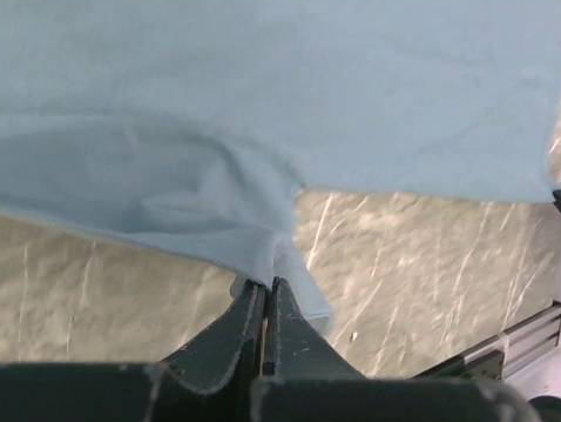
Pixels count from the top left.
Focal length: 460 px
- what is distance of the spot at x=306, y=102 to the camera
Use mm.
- Its depth is about 314 millimetres.
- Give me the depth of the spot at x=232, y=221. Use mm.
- 281 millimetres from the camera.
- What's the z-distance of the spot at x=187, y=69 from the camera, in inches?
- Somewhere near 10.2 inches.
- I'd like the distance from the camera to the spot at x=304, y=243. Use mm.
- It's about 337 millimetres away.
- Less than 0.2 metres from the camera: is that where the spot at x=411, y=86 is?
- no
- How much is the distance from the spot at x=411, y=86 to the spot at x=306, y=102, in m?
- Roughly 0.112 metres in a straight line.
